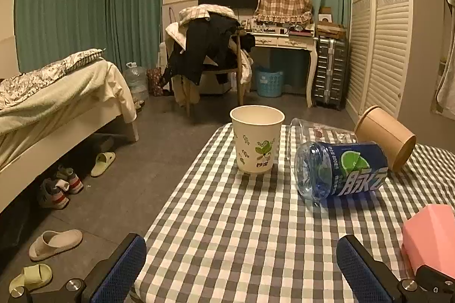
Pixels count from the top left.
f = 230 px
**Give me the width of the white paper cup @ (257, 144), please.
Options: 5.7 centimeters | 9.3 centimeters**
5.7 centimeters

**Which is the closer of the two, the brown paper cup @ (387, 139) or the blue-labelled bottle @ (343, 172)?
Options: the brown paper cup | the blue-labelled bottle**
the blue-labelled bottle

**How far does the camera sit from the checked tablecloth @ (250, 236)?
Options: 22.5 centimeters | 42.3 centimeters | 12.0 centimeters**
22.5 centimeters

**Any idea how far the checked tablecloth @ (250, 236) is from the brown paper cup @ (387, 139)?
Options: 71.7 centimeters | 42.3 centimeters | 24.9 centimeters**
24.9 centimeters

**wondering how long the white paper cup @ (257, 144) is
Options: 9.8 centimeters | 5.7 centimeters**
9.8 centimeters

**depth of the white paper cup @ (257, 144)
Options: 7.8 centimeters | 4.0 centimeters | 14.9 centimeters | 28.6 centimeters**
28.6 centimeters

